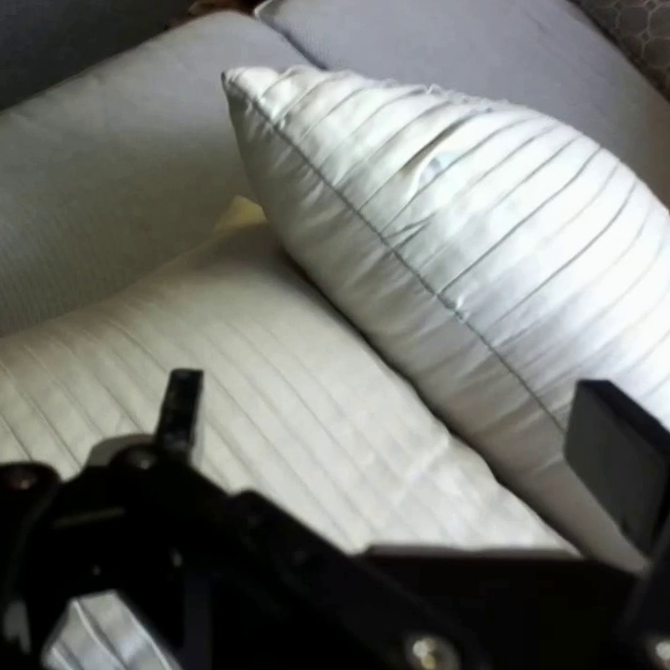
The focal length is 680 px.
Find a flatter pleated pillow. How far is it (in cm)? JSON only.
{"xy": [277, 400], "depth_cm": 27.8}
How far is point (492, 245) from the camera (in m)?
0.29
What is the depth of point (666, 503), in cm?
12.3
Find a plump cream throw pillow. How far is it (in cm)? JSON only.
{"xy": [484, 261], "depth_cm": 28.9}
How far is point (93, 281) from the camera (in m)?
0.44
